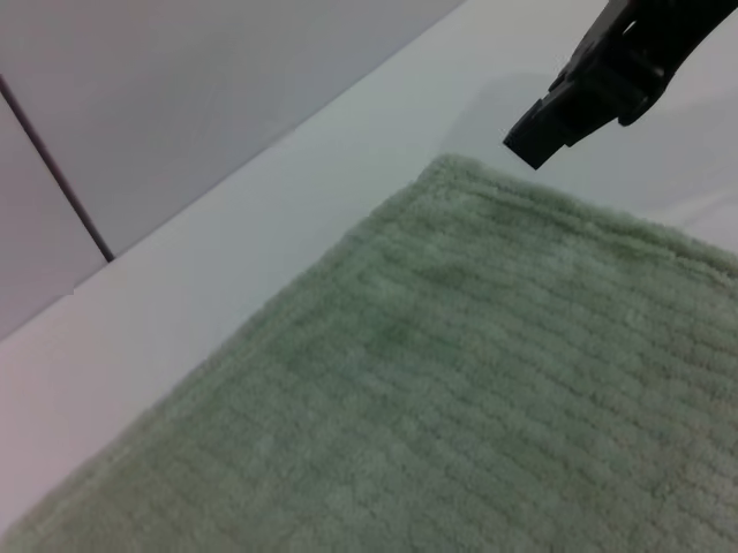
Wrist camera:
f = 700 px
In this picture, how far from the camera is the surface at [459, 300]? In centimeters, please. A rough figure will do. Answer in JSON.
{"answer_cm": 31}
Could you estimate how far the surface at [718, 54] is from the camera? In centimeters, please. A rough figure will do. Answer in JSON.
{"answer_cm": 39}
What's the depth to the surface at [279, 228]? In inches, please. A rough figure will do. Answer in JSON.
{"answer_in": 14}
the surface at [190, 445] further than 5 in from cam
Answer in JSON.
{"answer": true}
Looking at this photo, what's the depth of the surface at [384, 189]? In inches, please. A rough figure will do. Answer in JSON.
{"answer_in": 15}
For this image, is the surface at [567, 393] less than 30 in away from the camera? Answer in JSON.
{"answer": true}
